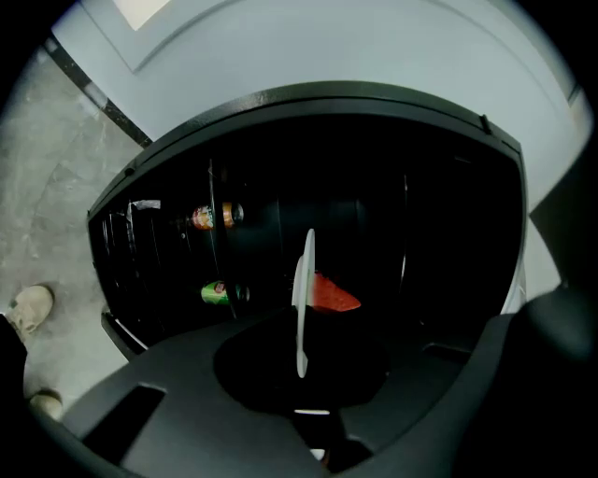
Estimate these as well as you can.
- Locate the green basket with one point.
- Not in this picture
